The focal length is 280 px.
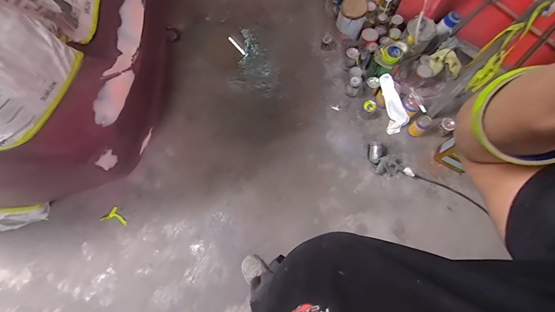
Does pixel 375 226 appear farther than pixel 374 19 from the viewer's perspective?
No

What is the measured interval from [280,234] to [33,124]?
3.678ft

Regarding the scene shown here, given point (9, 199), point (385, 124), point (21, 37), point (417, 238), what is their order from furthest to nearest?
point (385, 124) → point (417, 238) → point (9, 199) → point (21, 37)

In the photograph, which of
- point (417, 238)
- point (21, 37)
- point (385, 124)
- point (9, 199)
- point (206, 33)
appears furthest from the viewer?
point (206, 33)

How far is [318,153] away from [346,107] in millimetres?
303

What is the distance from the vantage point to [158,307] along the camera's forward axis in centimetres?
127.9

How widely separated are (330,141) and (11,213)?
4.588 ft

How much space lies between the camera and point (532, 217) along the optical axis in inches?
9.62

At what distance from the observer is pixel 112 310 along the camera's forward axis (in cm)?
127.3

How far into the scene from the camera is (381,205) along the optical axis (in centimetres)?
141.2

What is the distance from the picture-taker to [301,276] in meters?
0.37

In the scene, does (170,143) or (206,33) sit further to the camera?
(206,33)

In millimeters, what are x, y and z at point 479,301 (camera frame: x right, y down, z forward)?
(159, 115, 223)

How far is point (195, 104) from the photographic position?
158.0 cm

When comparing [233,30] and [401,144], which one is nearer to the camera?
[401,144]

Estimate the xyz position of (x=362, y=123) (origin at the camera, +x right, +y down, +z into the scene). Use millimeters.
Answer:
(468, -177, 1547)

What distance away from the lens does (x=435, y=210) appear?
1.37 meters

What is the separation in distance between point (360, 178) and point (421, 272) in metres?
1.23

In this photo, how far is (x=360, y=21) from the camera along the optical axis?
153.7 cm

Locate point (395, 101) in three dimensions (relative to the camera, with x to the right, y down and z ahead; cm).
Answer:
(59.1, -27.2, 141.3)

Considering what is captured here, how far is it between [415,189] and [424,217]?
0.468 ft

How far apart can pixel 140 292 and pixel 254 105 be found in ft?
3.59

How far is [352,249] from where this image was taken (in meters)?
0.39
